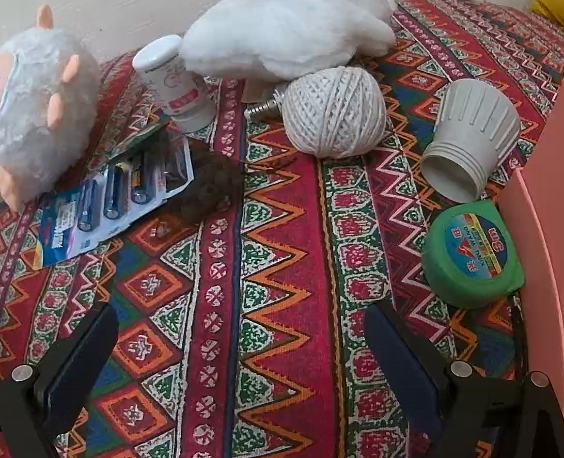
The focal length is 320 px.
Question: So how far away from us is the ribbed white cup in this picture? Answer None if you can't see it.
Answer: about 0.154 m

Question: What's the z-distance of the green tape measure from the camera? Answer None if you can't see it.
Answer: about 0.141 m

